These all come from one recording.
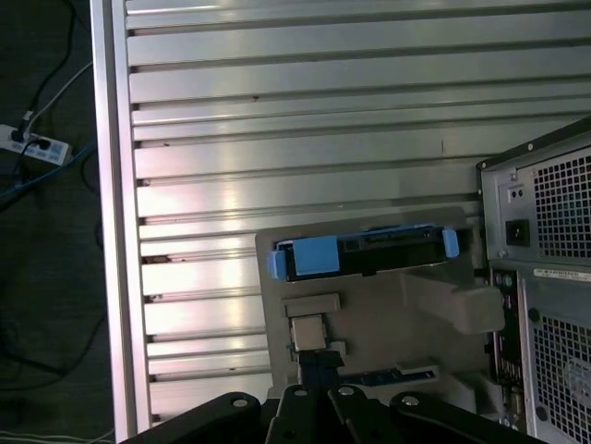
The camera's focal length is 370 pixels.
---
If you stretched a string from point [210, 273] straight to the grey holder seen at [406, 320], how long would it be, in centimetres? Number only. 20.5
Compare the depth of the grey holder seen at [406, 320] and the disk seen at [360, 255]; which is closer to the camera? disk
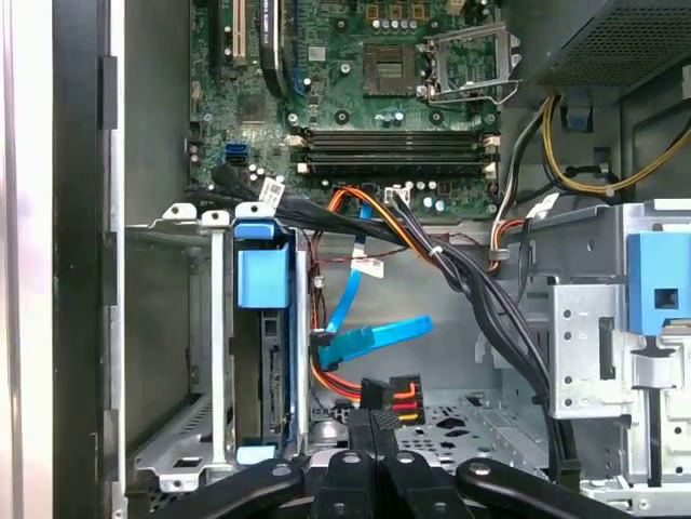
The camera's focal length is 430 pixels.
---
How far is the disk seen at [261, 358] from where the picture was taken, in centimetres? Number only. 20.0
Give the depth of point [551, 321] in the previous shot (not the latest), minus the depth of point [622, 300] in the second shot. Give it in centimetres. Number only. 9.5
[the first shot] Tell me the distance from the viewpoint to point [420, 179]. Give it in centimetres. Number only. 38.3
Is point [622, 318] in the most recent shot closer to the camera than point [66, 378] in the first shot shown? Yes.
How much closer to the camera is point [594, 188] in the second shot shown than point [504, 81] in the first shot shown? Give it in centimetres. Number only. 9.3
